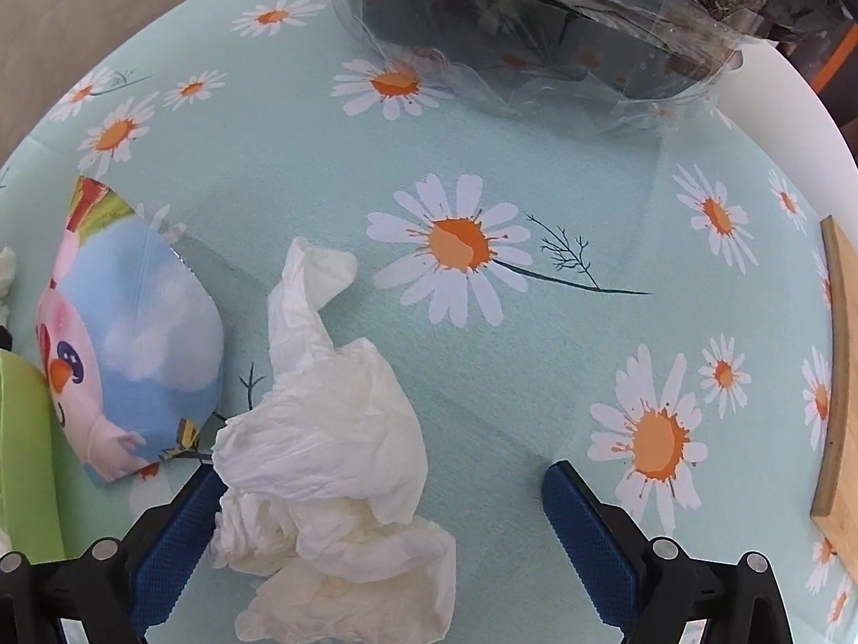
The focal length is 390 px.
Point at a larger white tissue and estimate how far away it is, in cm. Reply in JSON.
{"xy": [324, 467], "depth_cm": 8.0}
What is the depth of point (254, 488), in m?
0.081
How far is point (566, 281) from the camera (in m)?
0.127
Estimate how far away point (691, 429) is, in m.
0.112
